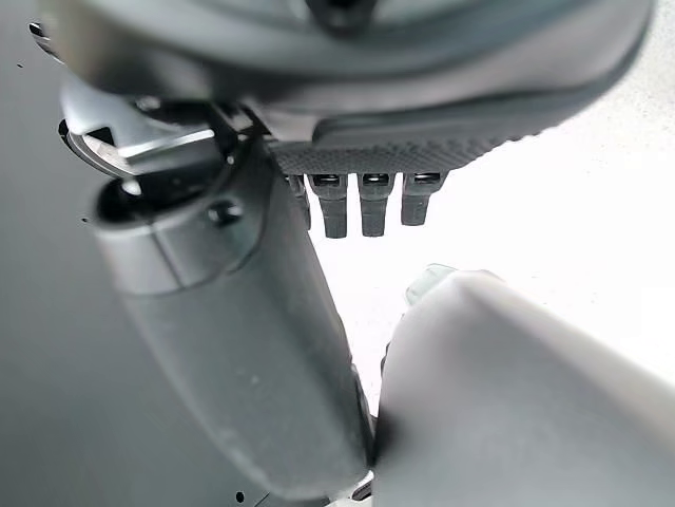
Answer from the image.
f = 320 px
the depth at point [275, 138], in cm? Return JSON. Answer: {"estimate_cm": 6.4}
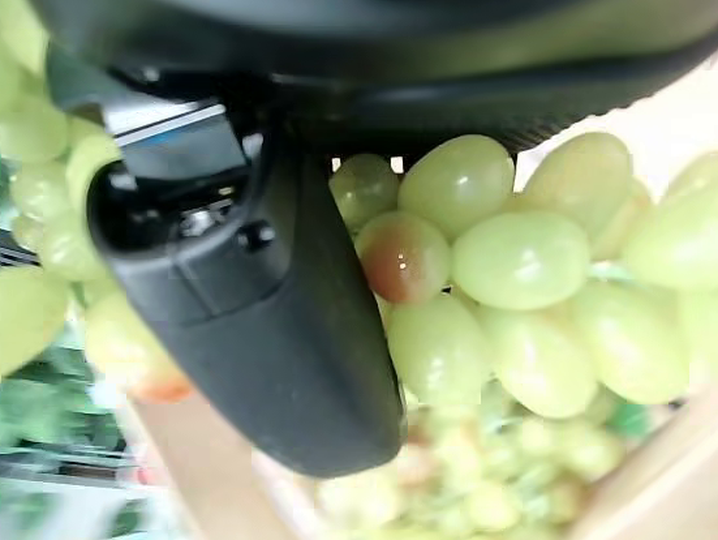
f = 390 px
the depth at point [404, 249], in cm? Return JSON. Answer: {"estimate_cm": 8.1}
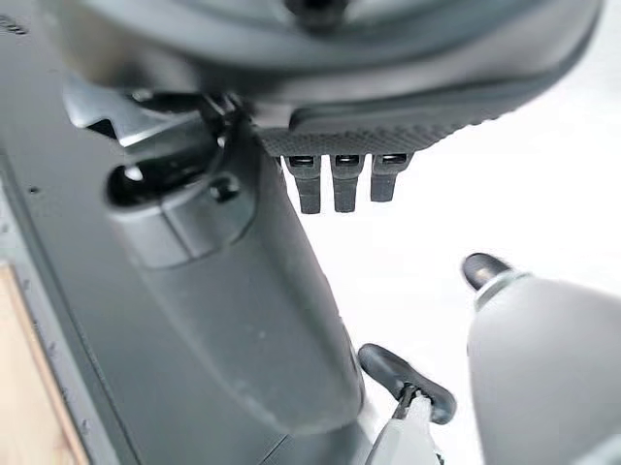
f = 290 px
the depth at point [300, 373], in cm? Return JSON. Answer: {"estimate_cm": 7.8}
